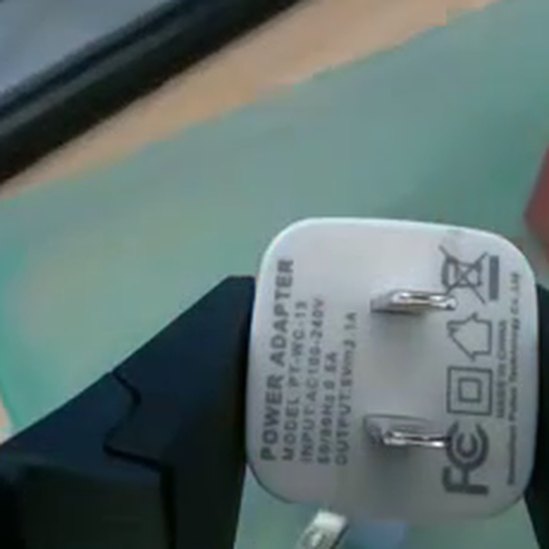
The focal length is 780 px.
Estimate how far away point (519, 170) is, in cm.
27.3
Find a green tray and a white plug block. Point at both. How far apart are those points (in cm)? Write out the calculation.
Green tray: pixel (406, 137), depth ≈ 28.1 cm
White plug block: pixel (392, 368), depth ≈ 8.2 cm
Gap across the image ≈ 4.5 cm
Depth gap = 28.1 − 8.2 = 19.9 cm
Straight-line distance = √(gap across the image² + depth gap²) = √(4.5² + 19.9²) = 20.4 cm
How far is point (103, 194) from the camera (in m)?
0.265
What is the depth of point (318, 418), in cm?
8.1
